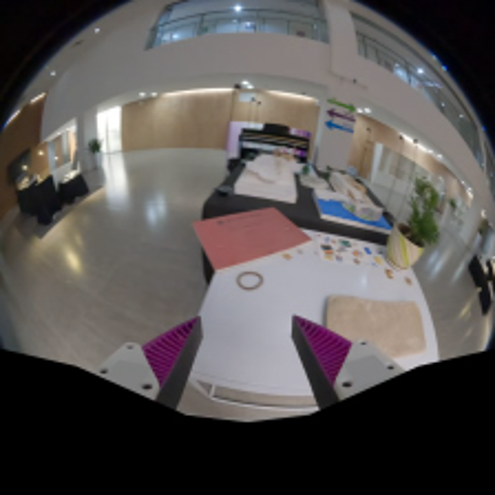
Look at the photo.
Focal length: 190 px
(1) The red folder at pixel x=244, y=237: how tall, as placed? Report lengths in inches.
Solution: It's 0.6 inches tall.
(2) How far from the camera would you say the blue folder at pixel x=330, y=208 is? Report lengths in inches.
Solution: Depth: 37.2 inches.
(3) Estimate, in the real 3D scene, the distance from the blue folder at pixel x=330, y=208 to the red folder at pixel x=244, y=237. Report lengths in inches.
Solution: Looks like 21.6 inches.
